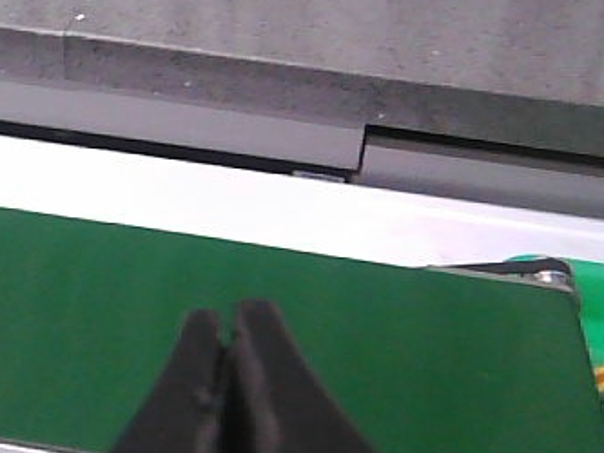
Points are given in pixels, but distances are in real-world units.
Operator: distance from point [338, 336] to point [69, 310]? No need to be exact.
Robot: Around 13 cm.
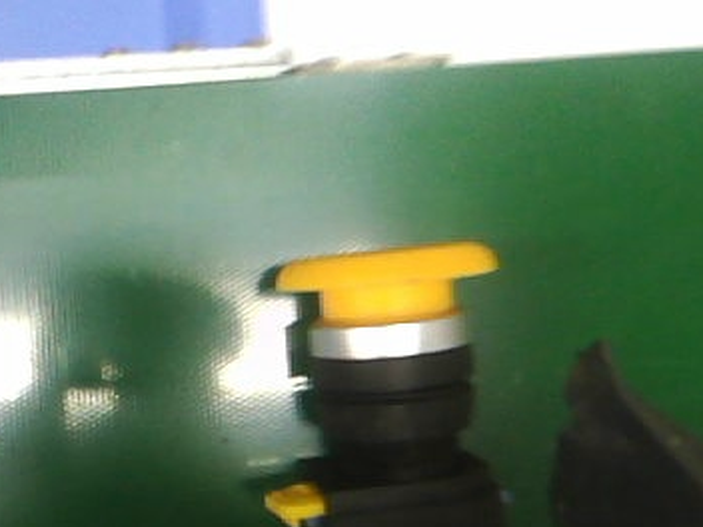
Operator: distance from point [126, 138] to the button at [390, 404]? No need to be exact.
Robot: Around 7 cm.
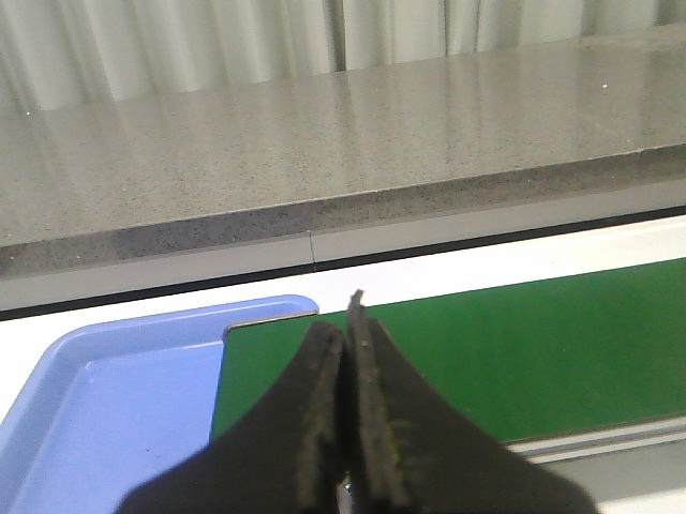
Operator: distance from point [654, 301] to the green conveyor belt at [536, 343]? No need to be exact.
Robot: Around 11 cm.
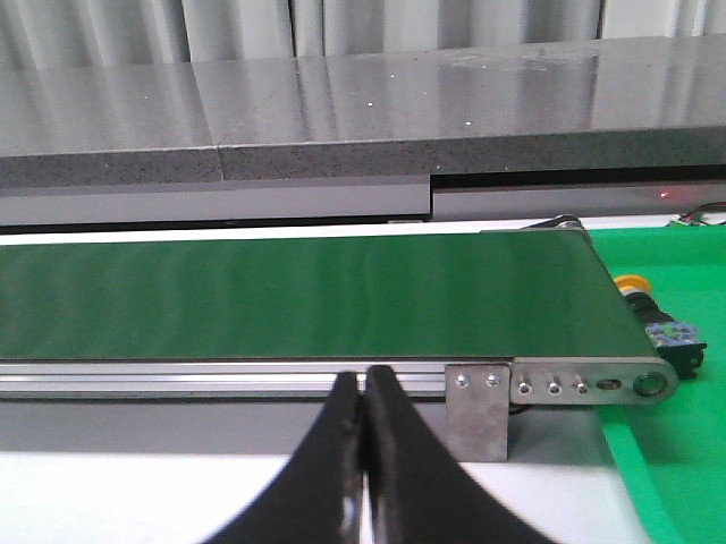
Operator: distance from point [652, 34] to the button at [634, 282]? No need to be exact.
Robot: Around 72 cm.
